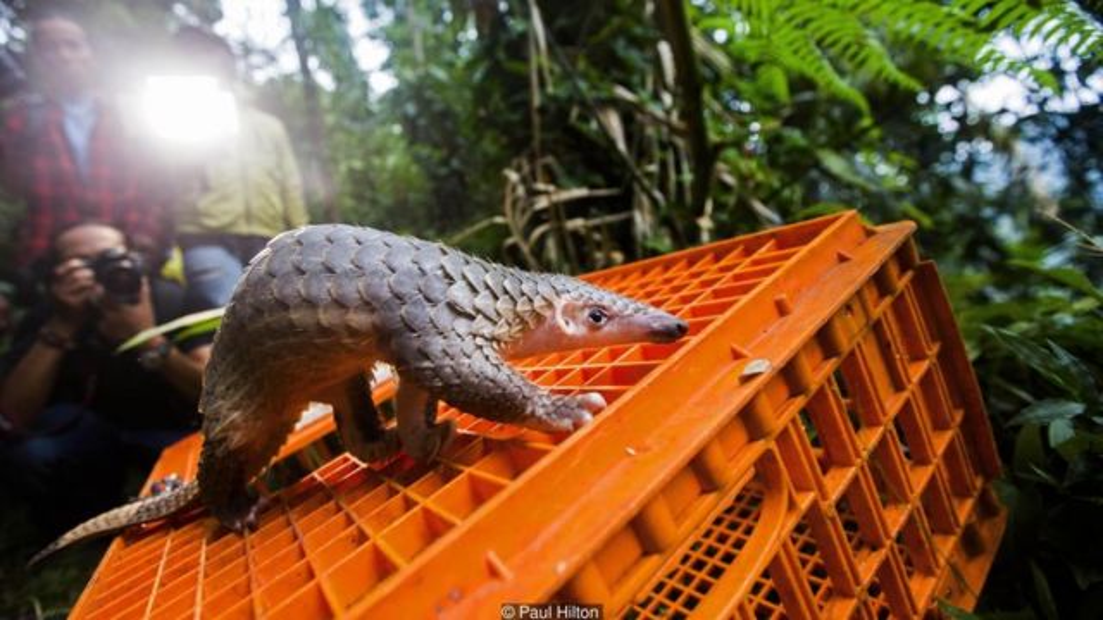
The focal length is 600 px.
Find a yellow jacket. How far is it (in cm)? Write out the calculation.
Location: (247, 183)
Edges: (209, 231), (286, 133)
Apparent size = sqrt((286 - 209)^2 + (231 - 133)^2) = 125 px
Real size ≈ 42.0 cm
Depth = focal length * real size / apparent size = 600 * 42.0 / 125 = 201.6 cm
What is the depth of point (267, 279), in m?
0.769
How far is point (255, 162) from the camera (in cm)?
205.0
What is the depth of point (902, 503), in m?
0.760
